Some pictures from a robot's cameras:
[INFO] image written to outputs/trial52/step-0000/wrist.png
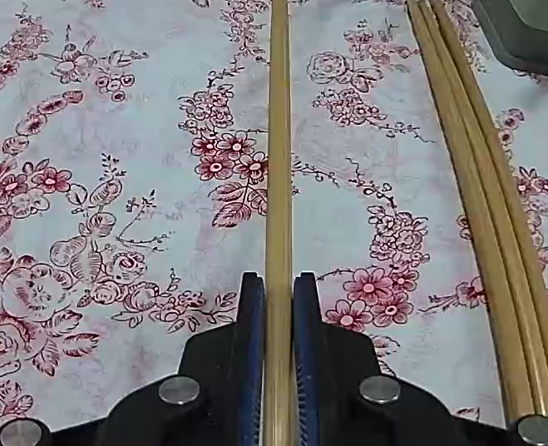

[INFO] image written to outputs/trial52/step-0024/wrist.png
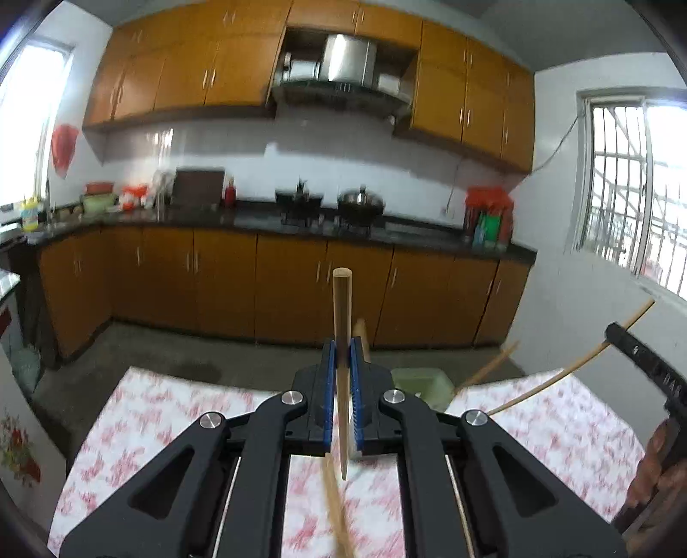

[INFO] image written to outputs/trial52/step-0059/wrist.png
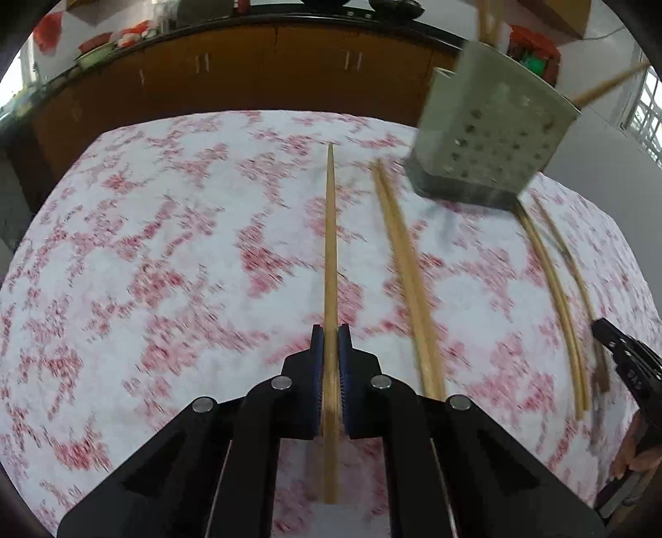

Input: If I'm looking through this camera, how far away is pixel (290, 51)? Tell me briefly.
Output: Looks like 88 cm.
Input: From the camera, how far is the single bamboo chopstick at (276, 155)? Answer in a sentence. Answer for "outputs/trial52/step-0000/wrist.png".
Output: I'd estimate 15 cm.
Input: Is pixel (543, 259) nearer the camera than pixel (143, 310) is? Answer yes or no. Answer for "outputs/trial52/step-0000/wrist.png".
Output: no
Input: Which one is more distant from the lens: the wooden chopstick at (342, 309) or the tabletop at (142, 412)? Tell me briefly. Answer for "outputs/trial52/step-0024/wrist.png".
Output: Farther: the tabletop
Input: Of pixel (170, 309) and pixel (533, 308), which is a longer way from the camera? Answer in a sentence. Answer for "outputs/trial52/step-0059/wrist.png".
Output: Pixel (533, 308) is more distant.
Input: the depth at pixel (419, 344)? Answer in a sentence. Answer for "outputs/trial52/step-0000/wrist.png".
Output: I'd say 14 cm.
